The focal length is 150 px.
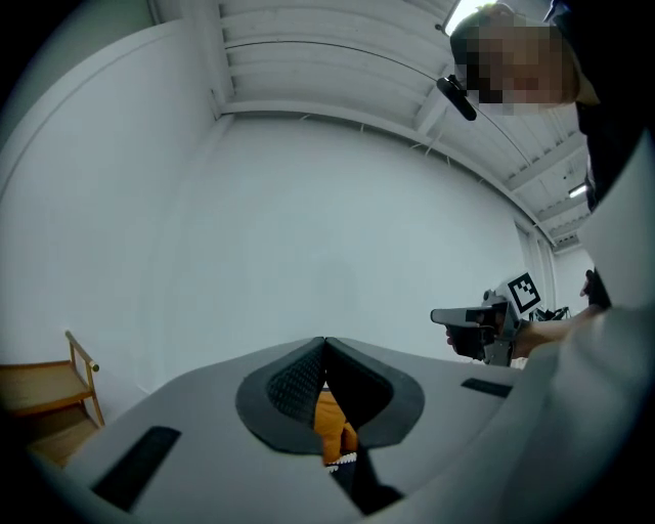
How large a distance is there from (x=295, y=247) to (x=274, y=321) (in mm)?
402

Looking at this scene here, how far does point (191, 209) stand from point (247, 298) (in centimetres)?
66.5

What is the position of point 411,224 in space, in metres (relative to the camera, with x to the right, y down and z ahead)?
(0.581, -0.253, 0.944)

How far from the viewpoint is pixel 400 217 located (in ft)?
3.091

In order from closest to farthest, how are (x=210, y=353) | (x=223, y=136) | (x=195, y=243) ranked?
(x=210, y=353), (x=195, y=243), (x=223, y=136)

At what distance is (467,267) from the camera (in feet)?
3.111

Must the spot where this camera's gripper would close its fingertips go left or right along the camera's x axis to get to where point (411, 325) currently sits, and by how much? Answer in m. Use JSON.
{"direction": "right", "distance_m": 0.504}

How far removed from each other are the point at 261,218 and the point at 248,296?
1.419ft

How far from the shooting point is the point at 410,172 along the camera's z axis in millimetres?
1048

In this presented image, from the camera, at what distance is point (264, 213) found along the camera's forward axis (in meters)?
0.828

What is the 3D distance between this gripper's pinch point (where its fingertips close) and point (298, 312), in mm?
690

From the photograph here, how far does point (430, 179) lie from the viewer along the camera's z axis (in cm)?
106.7

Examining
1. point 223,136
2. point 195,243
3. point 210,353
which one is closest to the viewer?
point 210,353

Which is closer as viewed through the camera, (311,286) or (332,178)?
(311,286)

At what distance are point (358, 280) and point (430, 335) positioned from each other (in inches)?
23.50

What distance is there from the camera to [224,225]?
0.776m

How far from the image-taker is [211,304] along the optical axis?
0.685 meters

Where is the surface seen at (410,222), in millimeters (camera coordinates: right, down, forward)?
(576, -267, 946)

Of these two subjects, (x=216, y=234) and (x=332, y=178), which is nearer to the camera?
(x=216, y=234)

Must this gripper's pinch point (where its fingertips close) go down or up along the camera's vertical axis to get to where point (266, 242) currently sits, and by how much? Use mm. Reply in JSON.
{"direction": "up", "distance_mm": 162}

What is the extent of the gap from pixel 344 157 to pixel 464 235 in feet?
3.730

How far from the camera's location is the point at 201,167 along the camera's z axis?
0.796 metres

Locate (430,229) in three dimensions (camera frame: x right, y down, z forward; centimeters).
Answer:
(74.2, -23.0, 95.9)

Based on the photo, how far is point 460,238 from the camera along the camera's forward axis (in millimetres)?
989

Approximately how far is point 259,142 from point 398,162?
42.86 inches

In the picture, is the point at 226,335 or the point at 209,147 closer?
the point at 226,335

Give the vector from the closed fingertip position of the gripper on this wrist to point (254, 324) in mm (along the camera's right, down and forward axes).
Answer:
(-366, 264, 596)
